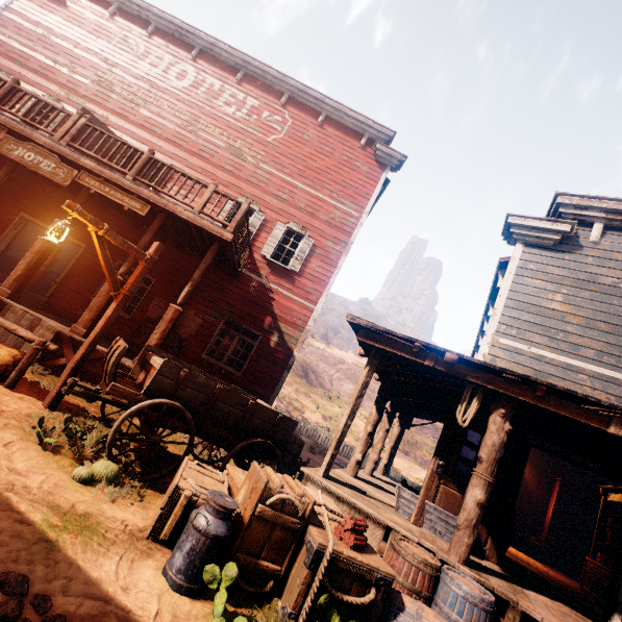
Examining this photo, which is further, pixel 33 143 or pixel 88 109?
pixel 88 109

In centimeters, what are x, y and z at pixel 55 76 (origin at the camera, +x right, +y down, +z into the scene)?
(-950, -871, 1195)

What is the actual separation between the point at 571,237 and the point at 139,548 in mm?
9812

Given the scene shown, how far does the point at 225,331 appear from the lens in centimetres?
1112

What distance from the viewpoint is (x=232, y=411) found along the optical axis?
5.48 m

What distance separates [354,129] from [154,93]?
7.85 m

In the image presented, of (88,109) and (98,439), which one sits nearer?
(98,439)

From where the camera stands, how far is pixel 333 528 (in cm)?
377

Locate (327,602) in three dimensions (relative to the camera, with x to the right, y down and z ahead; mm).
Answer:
(154, 2823, 3288)

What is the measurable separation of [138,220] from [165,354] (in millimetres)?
6659

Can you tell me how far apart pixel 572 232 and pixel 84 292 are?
13.7 meters

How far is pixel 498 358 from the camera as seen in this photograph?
23.9ft

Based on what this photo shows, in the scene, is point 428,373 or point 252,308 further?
point 252,308

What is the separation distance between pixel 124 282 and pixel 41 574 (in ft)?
22.9

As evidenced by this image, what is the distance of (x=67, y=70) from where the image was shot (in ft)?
39.6

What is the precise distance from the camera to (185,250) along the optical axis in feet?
37.2

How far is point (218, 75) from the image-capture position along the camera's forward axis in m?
13.0

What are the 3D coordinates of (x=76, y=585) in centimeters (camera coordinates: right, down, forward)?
(-178, 207, 251)

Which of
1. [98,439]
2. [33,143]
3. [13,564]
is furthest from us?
[33,143]

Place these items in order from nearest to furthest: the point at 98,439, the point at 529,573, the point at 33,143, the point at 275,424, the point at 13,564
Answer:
the point at 13,564 → the point at 98,439 → the point at 275,424 → the point at 529,573 → the point at 33,143

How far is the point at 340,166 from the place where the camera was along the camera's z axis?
12.9 metres

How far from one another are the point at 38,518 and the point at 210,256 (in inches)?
259

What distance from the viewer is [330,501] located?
523 centimetres
